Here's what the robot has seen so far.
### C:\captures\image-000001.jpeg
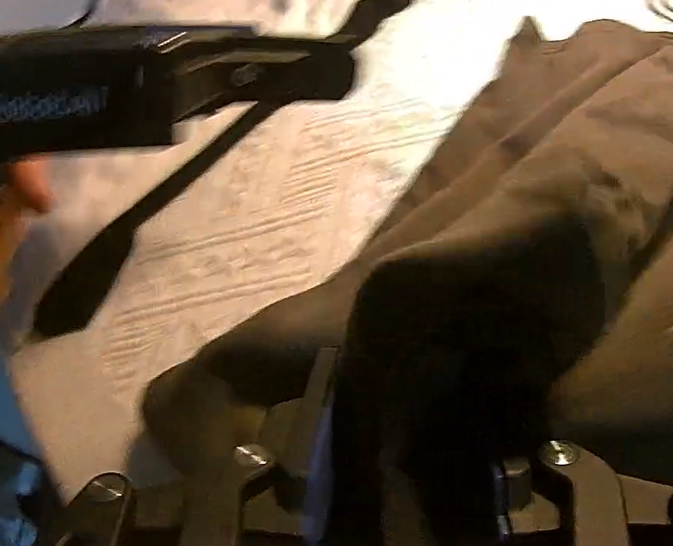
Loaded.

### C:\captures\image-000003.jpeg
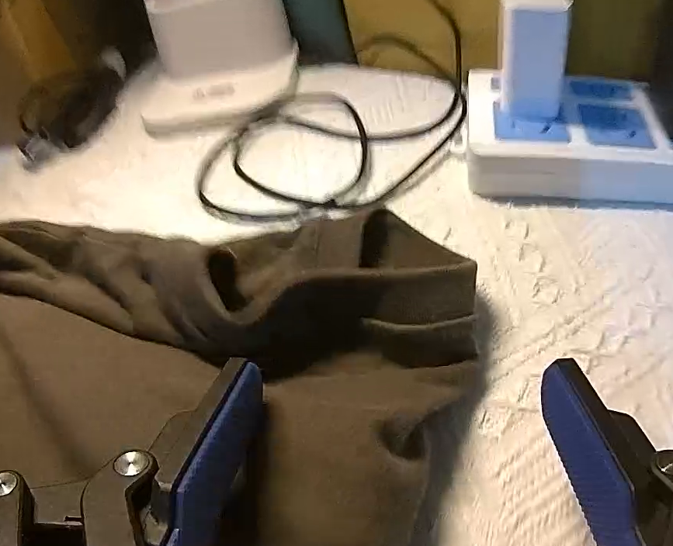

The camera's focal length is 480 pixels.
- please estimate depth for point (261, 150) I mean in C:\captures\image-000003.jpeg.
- 249 millimeters
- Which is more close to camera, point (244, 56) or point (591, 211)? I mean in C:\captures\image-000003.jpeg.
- Point (591, 211)
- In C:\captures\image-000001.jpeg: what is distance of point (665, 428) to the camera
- 94 millimeters
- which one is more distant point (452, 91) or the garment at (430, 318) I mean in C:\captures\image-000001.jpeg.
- Point (452, 91)
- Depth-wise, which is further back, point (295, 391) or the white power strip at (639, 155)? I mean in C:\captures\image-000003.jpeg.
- The white power strip at (639, 155)
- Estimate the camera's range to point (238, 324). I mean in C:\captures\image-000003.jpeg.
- 144 millimeters
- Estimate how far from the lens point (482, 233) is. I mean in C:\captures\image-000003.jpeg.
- 191 millimeters
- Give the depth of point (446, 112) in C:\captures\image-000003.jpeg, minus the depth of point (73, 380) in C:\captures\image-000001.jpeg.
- 62 millimeters
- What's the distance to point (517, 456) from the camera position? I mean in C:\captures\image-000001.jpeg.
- 78 millimeters
